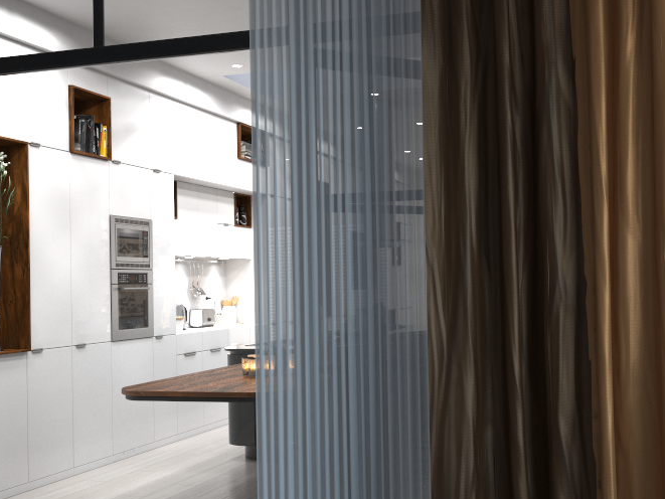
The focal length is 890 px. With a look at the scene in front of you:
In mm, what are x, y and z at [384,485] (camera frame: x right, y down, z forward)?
(138, 620, 2331)

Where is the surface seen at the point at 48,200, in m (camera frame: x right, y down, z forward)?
(-2.02, -0.35, 6.57)

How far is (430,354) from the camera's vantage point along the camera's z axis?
7.03ft

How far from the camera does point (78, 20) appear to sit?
304 cm

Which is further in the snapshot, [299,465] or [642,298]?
[299,465]

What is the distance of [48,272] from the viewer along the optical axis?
654cm

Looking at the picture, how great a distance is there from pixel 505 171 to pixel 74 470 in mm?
5445

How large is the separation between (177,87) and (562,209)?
21.3 ft

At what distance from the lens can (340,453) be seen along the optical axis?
2.41 metres

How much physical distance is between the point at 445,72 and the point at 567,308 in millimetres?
657

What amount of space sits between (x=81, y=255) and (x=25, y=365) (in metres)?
1.00

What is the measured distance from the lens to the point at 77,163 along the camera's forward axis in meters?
6.90

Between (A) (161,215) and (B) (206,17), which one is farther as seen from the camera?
(A) (161,215)

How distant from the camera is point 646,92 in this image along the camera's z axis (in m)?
2.11

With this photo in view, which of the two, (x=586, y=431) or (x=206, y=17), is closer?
(x=586, y=431)

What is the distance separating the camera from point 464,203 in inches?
85.3

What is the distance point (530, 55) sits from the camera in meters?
2.22

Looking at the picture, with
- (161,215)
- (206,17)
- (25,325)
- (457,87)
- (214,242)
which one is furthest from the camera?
(214,242)

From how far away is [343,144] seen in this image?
2.43 m

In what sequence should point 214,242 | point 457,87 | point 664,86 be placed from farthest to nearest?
point 214,242 > point 457,87 > point 664,86

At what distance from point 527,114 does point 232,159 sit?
725 cm

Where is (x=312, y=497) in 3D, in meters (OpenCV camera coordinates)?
(-0.05, 0.67, 2.42)

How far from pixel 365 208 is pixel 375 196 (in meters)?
0.05
